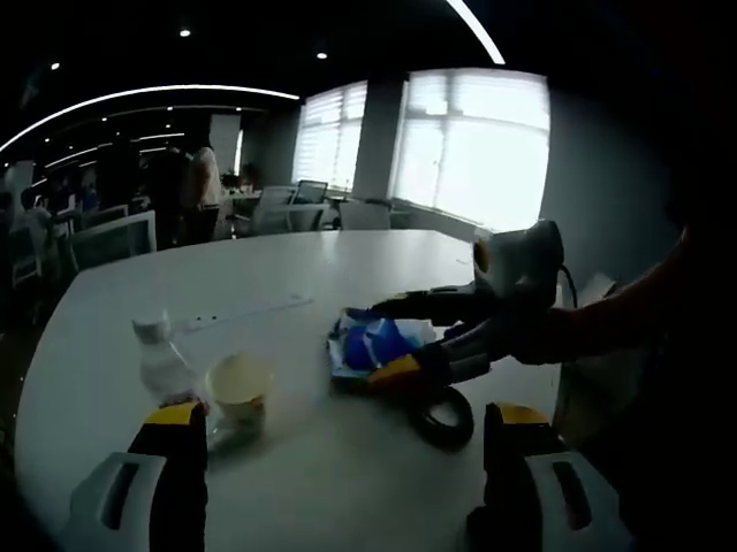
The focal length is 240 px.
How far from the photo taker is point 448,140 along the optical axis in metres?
2.239

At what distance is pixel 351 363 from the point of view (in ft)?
1.249

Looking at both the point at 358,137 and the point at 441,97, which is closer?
the point at 441,97

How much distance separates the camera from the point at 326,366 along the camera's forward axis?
382mm

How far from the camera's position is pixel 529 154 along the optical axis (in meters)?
1.593

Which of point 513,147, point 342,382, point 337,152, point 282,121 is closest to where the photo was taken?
point 342,382

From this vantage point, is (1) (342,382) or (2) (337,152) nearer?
(1) (342,382)

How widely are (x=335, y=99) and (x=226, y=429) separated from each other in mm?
4780

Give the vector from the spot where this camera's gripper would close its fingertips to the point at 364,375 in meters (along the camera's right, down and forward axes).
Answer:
(0.016, 0.072, 0.224)

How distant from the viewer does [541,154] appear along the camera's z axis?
1.492 metres

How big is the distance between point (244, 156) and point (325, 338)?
21.741ft

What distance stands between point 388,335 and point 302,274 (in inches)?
15.13

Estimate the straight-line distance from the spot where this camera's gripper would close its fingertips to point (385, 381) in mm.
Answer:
68

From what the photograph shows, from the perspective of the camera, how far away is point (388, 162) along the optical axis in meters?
2.901

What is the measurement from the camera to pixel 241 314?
47.5cm

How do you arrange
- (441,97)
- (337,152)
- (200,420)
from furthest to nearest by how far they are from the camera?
(337,152)
(441,97)
(200,420)

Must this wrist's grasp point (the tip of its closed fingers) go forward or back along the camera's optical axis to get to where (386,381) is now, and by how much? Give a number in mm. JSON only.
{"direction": "forward", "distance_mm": 59}

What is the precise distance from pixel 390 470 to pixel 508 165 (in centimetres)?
258.1

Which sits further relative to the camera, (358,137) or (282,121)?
(282,121)

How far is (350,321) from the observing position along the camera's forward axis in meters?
0.495

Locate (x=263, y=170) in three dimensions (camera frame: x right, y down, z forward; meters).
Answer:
(-2.349, -3.098, 5.361)

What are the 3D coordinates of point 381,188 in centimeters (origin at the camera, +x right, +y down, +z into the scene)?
(35.2, -141.3, 308.7)

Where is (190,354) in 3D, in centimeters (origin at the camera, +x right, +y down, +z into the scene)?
(-28.2, 10.6, 34.1)

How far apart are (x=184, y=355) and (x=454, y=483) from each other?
44.6 cm

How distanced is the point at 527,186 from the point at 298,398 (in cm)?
246.8

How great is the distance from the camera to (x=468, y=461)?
237 millimetres

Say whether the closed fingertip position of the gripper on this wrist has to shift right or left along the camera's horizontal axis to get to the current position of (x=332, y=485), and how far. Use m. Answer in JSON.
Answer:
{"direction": "left", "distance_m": 0.023}
